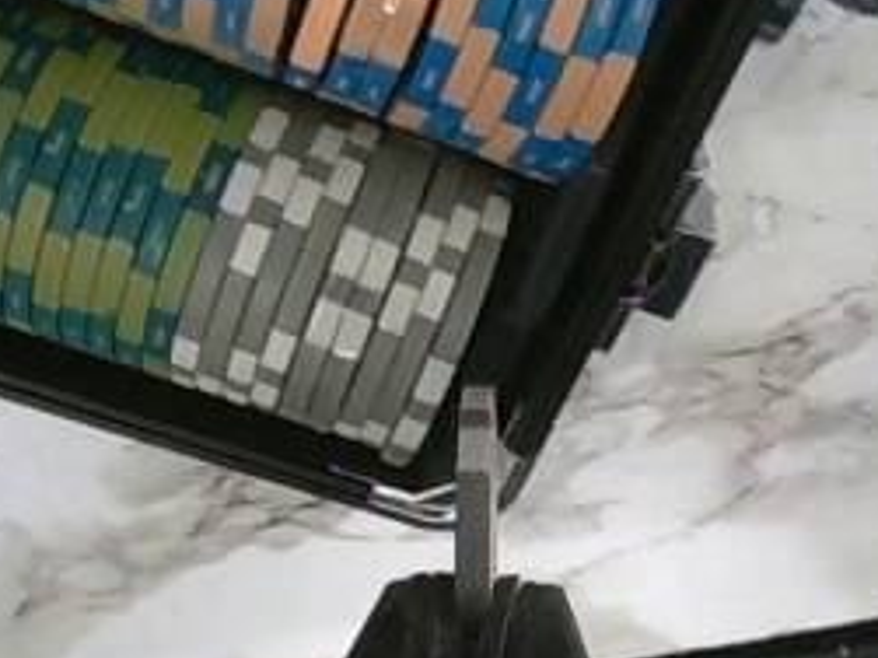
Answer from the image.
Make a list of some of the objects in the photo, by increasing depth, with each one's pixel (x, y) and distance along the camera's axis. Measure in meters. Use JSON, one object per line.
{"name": "green poker chip", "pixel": [54, 134], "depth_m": 0.149}
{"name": "green poker chip", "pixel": [145, 159], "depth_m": 0.151}
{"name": "green poker chip", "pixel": [75, 243], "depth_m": 0.152}
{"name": "green poker chip", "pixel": [173, 243], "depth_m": 0.153}
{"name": "grey poker chip", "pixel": [250, 257], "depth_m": 0.154}
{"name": "grey poker chip", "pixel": [204, 292], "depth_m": 0.155}
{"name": "grey poker chip", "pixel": [288, 320], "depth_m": 0.157}
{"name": "grey poker chip", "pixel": [316, 141], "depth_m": 0.158}
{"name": "grey poker chip", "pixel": [351, 344], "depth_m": 0.159}
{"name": "grey poker chip", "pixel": [390, 176], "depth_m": 0.159}
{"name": "grey poker chip", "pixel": [459, 236], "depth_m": 0.160}
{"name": "grey poker chip", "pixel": [449, 183], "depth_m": 0.160}
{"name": "grey poker chip", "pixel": [439, 372], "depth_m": 0.163}

